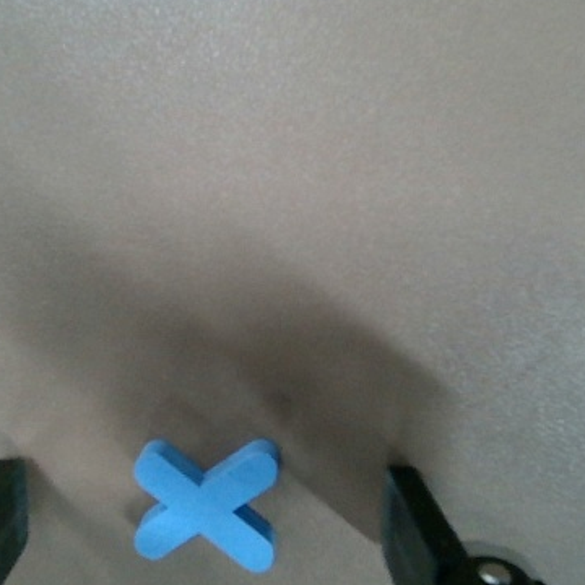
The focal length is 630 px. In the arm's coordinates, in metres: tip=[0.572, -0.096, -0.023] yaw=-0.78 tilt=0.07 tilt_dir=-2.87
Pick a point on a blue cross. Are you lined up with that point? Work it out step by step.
Blue cross: at (207, 502)
Spot straight below the gripper: (204, 496)
Offset right in the image: about 0.004 m
Offset up in the image: about 0.012 m
Image right, in the arm's axes = (cos(yaw), sin(yaw)) = (cos(-0.78), sin(-0.78)) = (0.711, -0.703)
Image up, in the arm's axes = (-sin(yaw), cos(yaw)) = (0.703, 0.711)
Move = offset right * image right + offset up * image up = 0.004 * (0.711, -0.703) + 0.012 * (0.703, 0.711) = (0.011, 0.006) m
New position = tip + move = (0.572, -0.096) + (0.011, 0.006) = (0.583, -0.090) m
Distance to move = sqrt(0.011^2 + 0.006^2) = 0.013 m
Lined up (within 0.02 m)? 0.013 < 0.02, so yes
